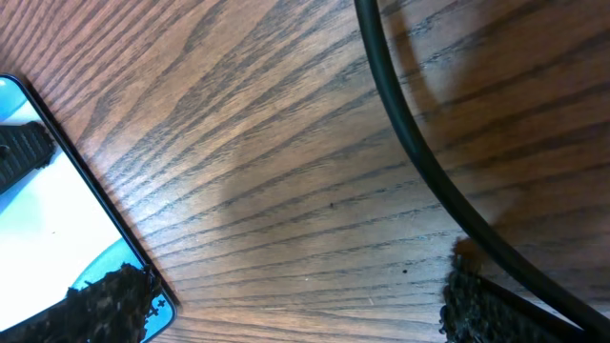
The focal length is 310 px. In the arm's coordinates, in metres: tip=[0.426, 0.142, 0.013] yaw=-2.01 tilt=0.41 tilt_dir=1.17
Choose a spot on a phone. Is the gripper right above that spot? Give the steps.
Phone: pixel (69, 242)
Going straight down, the gripper lands at: (327, 240)
Gap right in the image: about -0.174 m
Gap up in the image: about -0.055 m
Image right, in the arm's axes = (cos(yaw), sin(yaw)) = (cos(-2.01), sin(-2.01)) = (-0.425, -0.905)
Image up, in the arm's axes = (-sin(yaw), cos(yaw)) = (0.905, -0.425)
Move = gap right * image right + gap up * image up = -0.174 * (-0.425, -0.905) + (-0.055) * (0.905, -0.425) = (0.024, 0.181) m
New position = tip + move = (0.426, 0.142) + (0.024, 0.181) = (0.450, 0.323) m
Distance to move = sqrt(0.024^2 + 0.181^2) = 0.183 m
Lined up (within 0.02 m)? 0.183 >= 0.02, so no
